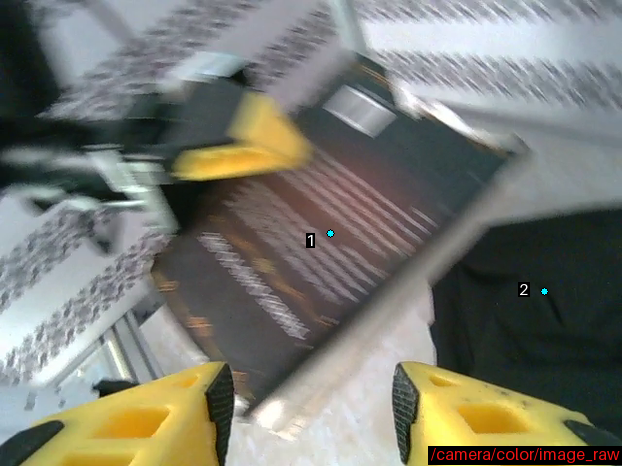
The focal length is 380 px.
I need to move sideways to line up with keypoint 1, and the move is 1.1 centimetres right.
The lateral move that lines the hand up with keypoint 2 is 22.4 centimetres right.
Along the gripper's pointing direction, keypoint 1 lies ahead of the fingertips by 12.0 centimetres.
